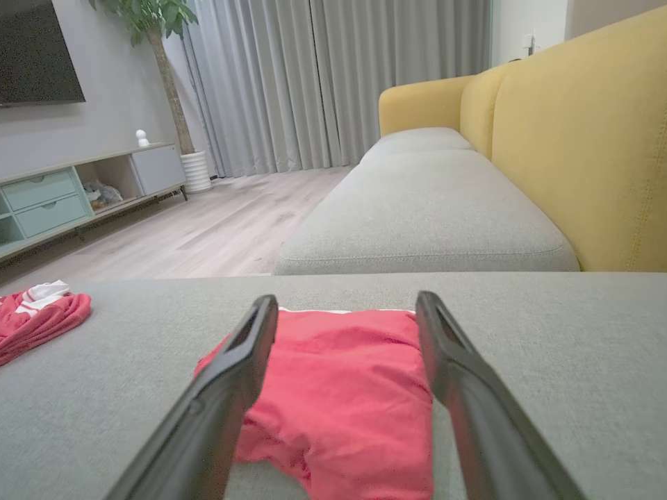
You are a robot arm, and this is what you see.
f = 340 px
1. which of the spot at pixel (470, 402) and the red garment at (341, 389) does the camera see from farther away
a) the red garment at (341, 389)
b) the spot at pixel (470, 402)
a)
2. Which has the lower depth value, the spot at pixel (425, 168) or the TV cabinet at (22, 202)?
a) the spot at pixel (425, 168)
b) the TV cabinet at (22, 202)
a)
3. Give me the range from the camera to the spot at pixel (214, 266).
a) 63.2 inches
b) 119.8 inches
a)
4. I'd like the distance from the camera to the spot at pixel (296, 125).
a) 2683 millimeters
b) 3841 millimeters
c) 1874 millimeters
b)
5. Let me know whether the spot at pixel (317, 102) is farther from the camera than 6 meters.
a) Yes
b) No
b)
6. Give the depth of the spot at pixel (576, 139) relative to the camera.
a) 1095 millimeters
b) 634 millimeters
b)
